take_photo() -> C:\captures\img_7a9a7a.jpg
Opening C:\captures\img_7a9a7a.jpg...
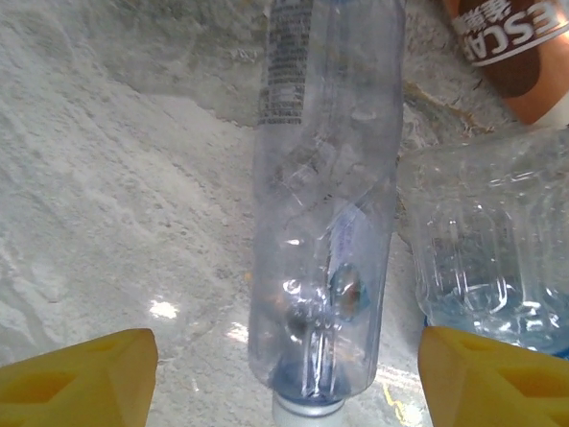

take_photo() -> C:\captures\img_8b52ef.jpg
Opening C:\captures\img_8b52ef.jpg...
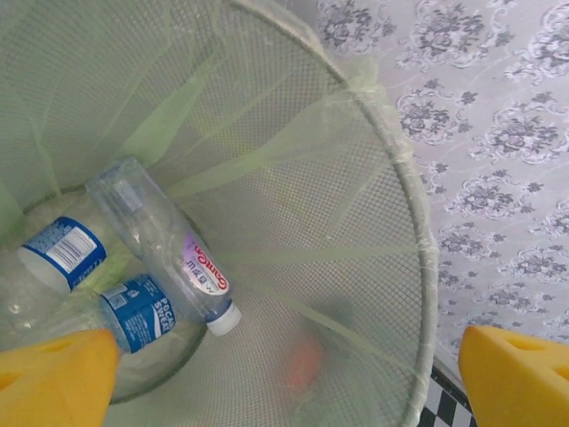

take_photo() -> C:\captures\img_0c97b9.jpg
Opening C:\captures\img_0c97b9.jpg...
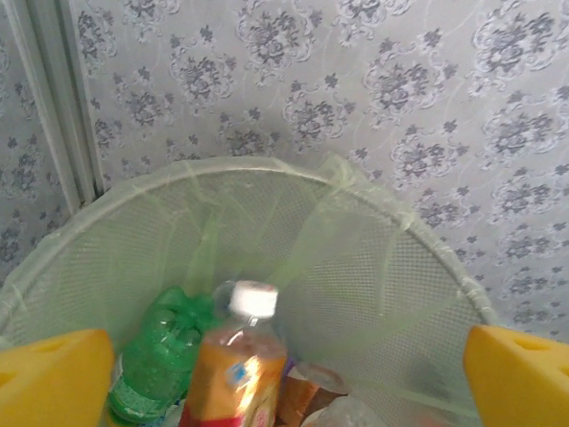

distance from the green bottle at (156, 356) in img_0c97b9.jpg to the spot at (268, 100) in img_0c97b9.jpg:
243 mm
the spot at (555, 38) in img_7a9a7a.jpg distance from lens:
121 mm
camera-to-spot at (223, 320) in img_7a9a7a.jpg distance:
191 mm
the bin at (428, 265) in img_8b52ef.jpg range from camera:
223 mm
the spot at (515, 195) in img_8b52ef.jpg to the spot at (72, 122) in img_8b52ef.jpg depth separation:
143 mm
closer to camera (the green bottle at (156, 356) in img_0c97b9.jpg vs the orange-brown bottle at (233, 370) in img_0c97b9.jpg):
the orange-brown bottle
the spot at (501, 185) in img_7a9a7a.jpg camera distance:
121 mm
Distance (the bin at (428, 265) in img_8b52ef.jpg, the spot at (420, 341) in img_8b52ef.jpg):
44 mm
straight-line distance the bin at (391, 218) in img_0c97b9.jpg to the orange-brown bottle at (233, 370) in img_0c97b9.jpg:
138 mm
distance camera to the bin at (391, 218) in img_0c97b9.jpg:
243 mm
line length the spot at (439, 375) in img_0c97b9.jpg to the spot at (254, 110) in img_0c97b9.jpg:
277 mm
